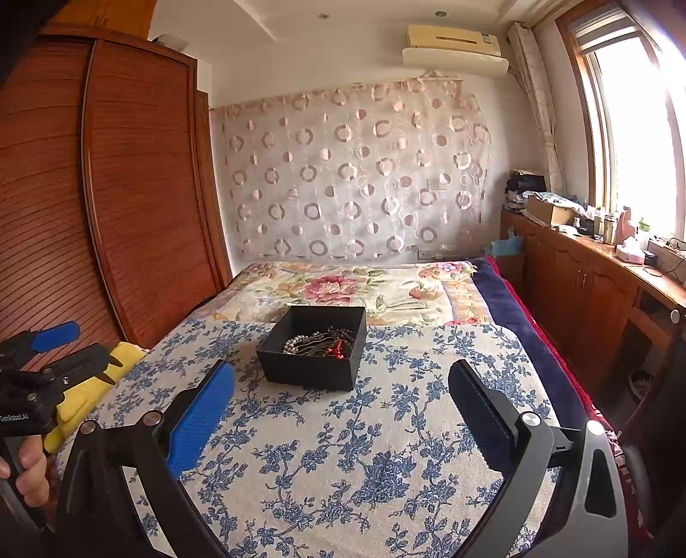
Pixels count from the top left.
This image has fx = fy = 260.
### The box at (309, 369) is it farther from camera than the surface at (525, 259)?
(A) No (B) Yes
A

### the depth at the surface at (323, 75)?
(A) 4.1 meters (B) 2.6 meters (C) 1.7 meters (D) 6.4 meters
C

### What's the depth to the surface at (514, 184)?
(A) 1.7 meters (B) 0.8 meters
A

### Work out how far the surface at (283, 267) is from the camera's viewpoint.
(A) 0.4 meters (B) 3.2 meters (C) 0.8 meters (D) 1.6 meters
D

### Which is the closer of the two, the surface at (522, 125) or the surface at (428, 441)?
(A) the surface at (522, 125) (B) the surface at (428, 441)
B

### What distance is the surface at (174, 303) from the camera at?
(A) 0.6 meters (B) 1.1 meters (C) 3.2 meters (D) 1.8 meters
B

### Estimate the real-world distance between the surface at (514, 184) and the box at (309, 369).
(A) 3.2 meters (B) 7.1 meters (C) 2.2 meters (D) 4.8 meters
C

